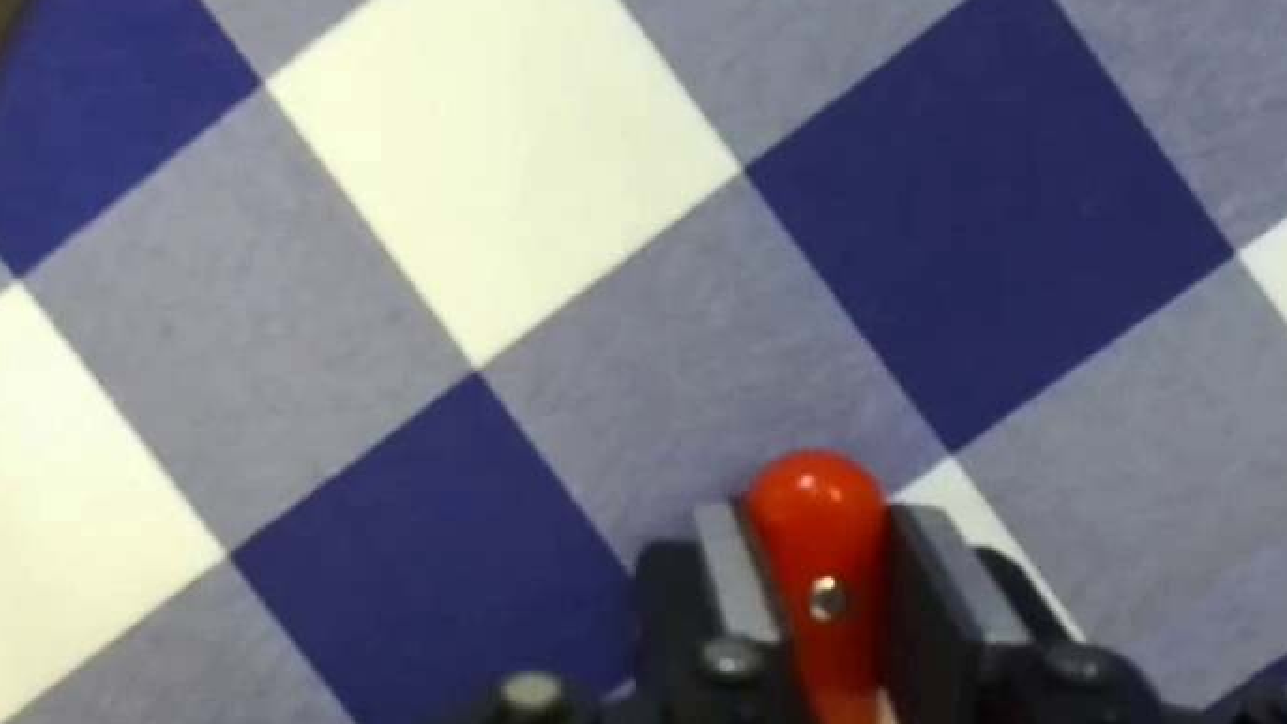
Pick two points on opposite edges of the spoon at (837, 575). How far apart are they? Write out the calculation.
Actual size ~ 3.1 cm
Opposite edges: (797, 450), (877, 698)
Size in the image = sqrt((877 - 797)**2 + (698 - 450)**2) = 261 px
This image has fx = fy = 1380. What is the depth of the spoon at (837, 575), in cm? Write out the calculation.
Distance from the camera = focal length * actual size / size in the image = 1380 * 3.1 / 261 = 16.4 cm
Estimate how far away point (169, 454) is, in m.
0.17
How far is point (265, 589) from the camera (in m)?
0.17
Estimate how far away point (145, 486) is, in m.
0.17
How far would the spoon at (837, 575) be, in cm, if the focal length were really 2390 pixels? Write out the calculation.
Distance from the camera = focal length * actual size / size in the image = 2390 * 3.1 / 261 = 28.4 cm
